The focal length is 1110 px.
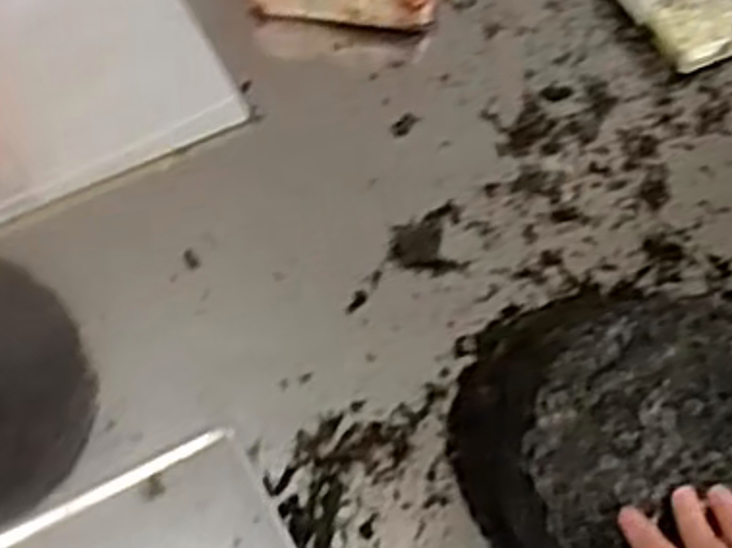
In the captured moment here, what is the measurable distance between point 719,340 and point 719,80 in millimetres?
322

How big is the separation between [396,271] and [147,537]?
1.135ft

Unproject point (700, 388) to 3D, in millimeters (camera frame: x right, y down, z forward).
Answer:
(196, 66, 675)

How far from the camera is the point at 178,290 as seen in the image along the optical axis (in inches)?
30.91

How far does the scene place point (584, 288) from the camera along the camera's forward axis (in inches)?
32.37

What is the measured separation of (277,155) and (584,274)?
0.245 metres

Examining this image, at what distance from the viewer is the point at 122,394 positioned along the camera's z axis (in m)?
0.749

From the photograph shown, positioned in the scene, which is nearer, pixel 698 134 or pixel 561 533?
pixel 561 533

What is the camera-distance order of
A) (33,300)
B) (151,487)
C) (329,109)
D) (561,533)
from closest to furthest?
(151,487), (561,533), (33,300), (329,109)

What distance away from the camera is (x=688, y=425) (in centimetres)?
66.6

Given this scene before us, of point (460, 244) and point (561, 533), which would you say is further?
point (460, 244)

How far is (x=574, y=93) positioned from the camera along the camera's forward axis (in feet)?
2.973

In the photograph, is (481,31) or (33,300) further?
(481,31)

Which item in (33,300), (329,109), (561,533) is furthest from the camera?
(329,109)

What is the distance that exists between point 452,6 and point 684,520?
47.9 cm

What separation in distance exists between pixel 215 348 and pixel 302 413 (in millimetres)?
77

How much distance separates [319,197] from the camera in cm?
83.2

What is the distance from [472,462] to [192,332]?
210 millimetres

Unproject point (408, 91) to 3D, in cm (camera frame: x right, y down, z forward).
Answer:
(3.4, -14.7, 88.7)

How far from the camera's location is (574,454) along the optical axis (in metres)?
0.647

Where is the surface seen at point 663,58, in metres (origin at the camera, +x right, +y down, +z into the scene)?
(0.246, -0.180, 0.926)

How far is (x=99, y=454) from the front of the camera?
0.727 metres

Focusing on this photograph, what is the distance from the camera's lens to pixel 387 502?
0.734 metres
